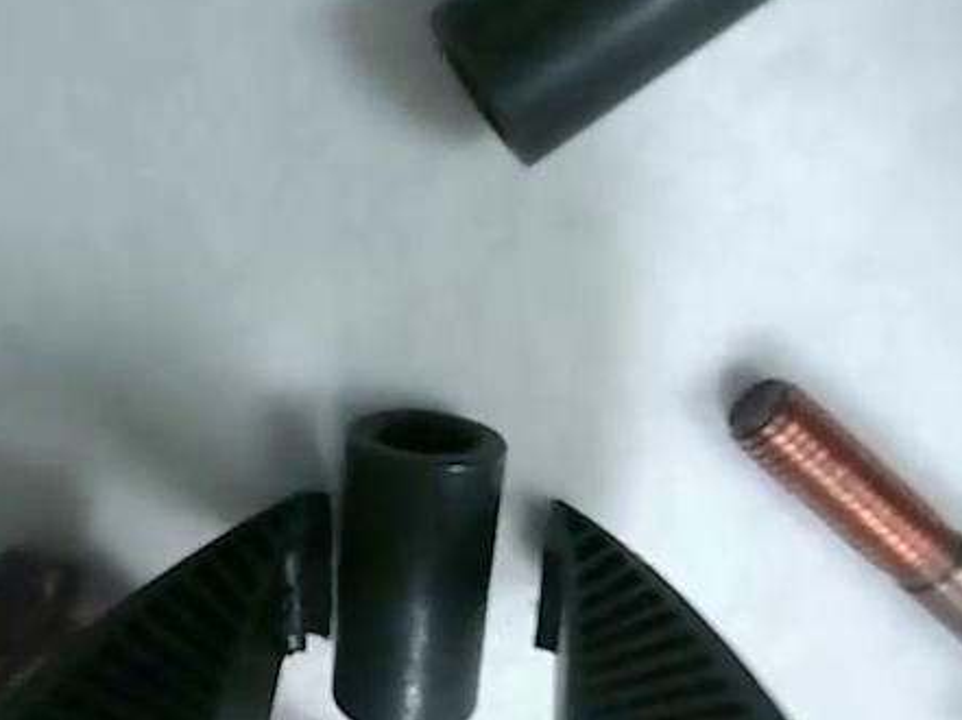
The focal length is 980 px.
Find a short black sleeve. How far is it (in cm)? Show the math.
Location: (417, 500)
Endpoints: (338, 565), (490, 582)
Apparent size = sqrt((490 - 338)^2 + (582 - 565)^2) = 153 px
Actual size ≈ 1.7 cm
Distance from the camera = focal length * actual size / apparent size = 980 * 1.7 / 153 = 10.9 cm
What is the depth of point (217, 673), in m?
0.093
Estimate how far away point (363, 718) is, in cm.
10.9
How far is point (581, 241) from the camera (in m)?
0.101
